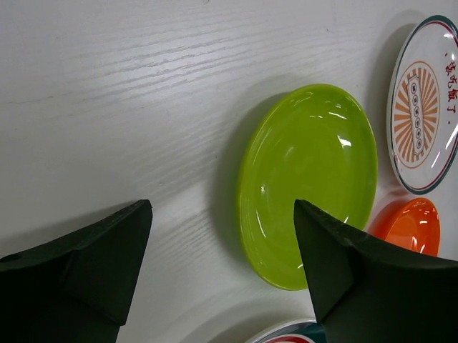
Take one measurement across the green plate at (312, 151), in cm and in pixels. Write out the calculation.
Real span ≈ 14.7 cm
Opposite edges: (282, 288), (330, 85)
Span in pixels = √((330 - 282)² + (288 - 85)²) = 209 px
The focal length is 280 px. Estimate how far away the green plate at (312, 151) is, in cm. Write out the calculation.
Distance = focal length × real span / span in pixels = 280 × 14.7 / 209 = 19.7 cm
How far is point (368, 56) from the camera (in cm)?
24.0
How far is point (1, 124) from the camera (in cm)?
11.2
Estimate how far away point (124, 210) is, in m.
0.126
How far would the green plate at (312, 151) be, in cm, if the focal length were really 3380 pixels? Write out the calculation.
Distance = focal length × real span / span in pixels = 3380 × 14.7 / 209 = 237.7 cm
